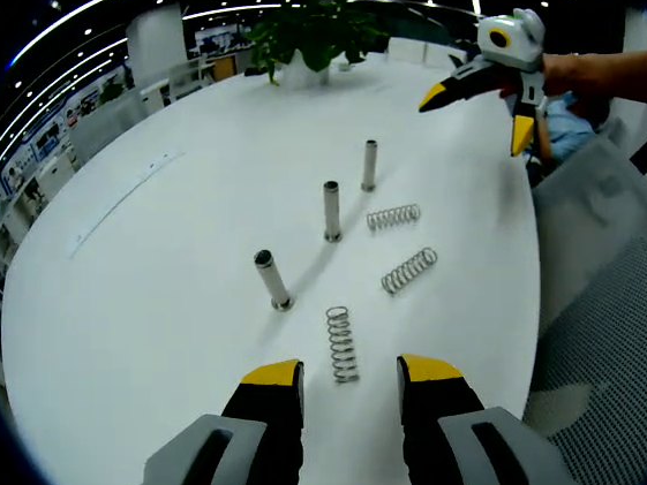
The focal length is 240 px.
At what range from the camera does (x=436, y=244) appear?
0.698ft

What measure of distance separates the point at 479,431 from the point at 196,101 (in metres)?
0.965

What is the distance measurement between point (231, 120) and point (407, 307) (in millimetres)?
507

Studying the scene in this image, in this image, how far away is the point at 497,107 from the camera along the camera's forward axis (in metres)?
0.547

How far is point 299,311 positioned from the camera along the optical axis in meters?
0.181

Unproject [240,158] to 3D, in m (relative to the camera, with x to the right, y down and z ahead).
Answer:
(-0.127, -0.126, 0.339)

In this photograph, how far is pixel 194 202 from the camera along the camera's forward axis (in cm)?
28.0

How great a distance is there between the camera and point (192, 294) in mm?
194

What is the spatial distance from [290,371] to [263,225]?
0.573 feet

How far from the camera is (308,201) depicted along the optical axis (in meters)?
0.262

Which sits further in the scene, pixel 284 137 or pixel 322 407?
pixel 284 137

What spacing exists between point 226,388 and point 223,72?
14.945ft

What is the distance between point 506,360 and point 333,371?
137mm

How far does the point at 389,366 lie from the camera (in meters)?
0.148

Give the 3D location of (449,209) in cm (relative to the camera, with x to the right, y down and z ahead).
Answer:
(13.8, -3.8, 24.3)

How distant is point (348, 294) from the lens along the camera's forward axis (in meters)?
0.188

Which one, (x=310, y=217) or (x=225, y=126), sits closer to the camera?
(x=310, y=217)

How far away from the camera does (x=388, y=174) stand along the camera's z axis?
0.946ft

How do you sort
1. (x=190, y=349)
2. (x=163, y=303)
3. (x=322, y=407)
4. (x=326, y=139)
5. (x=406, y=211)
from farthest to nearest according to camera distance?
(x=326, y=139)
(x=406, y=211)
(x=163, y=303)
(x=190, y=349)
(x=322, y=407)

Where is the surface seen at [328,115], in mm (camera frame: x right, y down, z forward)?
(5, -245, 428)

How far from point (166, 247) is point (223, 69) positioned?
4388 mm

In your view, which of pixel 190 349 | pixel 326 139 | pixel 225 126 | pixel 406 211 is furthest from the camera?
pixel 225 126

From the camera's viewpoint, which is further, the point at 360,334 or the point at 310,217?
the point at 310,217
